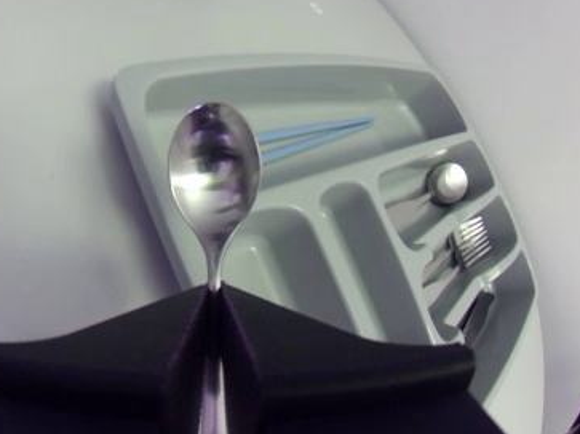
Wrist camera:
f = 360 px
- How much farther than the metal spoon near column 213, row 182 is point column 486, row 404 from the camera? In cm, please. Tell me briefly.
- That's about 10.7 centimetres.
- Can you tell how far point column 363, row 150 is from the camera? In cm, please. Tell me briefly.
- It's roughly 30.5 centimetres from the lens.
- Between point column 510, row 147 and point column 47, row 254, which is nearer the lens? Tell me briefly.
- Point column 47, row 254, by the look of it.
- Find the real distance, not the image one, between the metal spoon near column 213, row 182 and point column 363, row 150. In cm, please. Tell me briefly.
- About 22.4 centimetres.
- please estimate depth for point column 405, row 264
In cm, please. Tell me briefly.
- 20.6 centimetres.
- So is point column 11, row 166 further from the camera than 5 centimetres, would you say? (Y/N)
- Y
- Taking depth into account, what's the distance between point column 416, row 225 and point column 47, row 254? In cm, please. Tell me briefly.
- Straight line: 27.8 centimetres.
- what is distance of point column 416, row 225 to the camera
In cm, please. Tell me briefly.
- I'd say 30.7 centimetres.
